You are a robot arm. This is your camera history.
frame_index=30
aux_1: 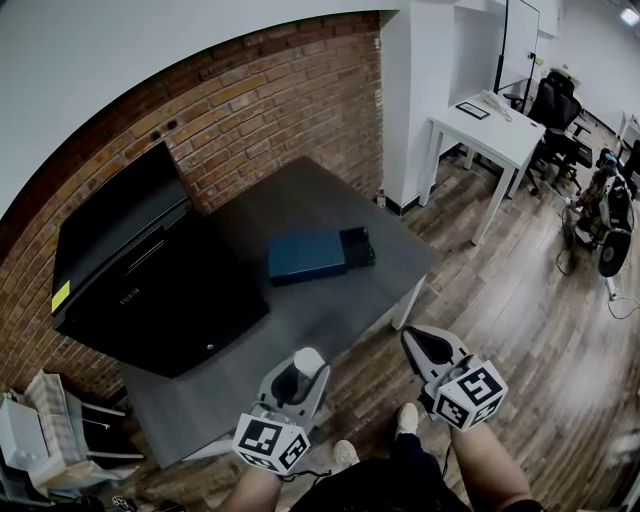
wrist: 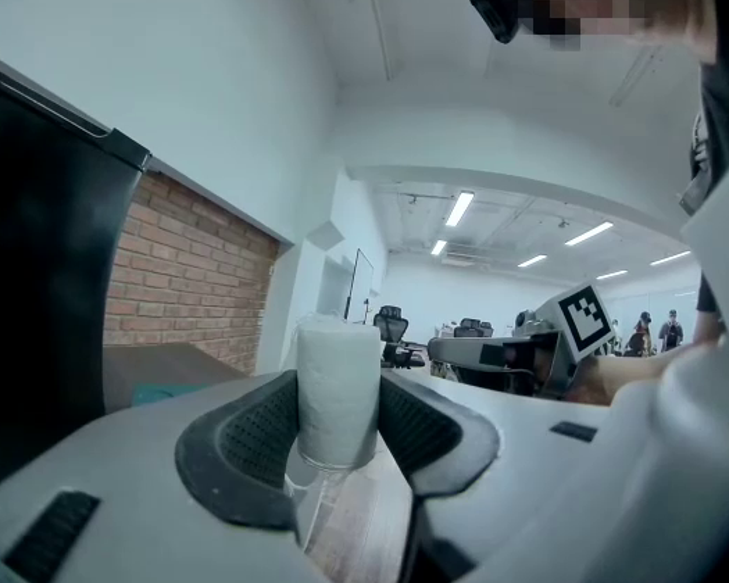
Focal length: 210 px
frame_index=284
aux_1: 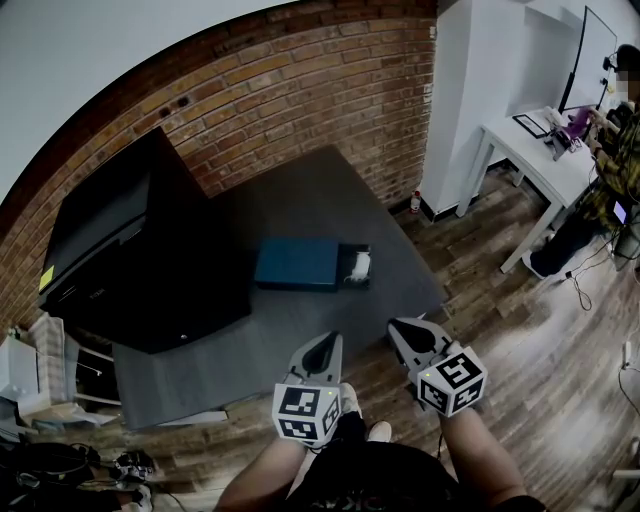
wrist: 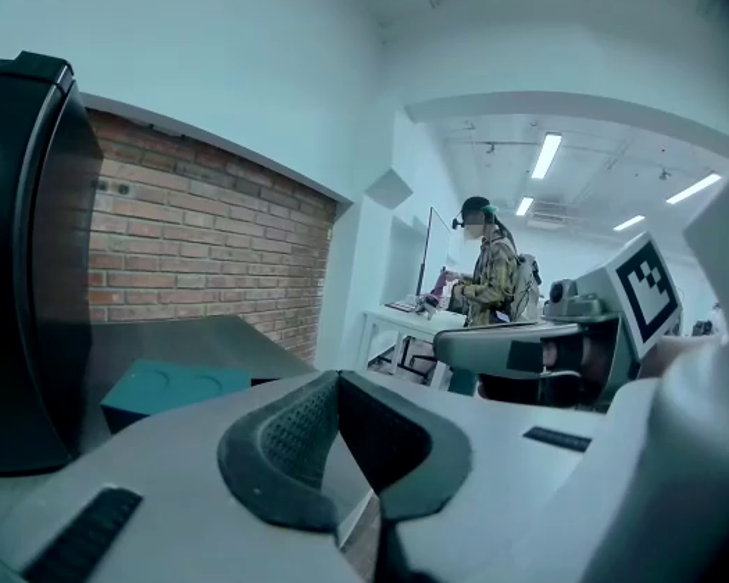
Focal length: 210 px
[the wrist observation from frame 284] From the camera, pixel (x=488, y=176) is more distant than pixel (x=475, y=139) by 3 ft.
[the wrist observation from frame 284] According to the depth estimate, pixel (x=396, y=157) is 4 ft from the camera.
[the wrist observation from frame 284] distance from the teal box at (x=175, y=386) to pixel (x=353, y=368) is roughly 4 ft
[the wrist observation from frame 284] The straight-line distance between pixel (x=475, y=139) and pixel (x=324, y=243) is 10 ft.
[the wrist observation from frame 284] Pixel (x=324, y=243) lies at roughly 4 ft from the camera.
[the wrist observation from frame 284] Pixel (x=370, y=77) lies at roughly 3 ft from the camera.
